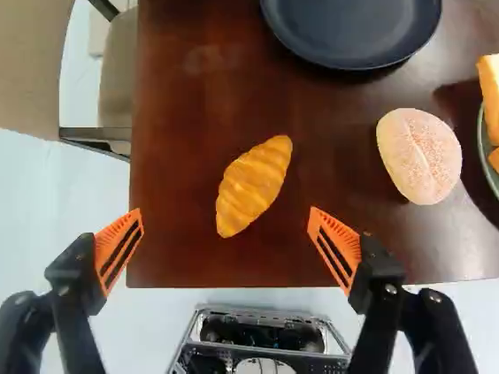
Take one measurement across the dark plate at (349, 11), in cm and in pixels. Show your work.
True span ≈ 25.4 cm
Endpoints: (261, 11), (441, 11)
Span in pixels = 441 - 261 = 180 px
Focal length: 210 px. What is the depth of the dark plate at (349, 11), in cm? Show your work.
Depth = focal length × true span / span in pixels = 210 × 25.4 / 180 = 29.6 cm
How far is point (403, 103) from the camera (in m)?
0.282
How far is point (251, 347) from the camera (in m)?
0.650
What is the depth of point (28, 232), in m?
1.069
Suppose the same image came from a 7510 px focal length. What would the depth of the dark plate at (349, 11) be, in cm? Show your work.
Depth = focal length × true span / span in pixels = 7510 × 25.4 / 180 = 1059.7 cm
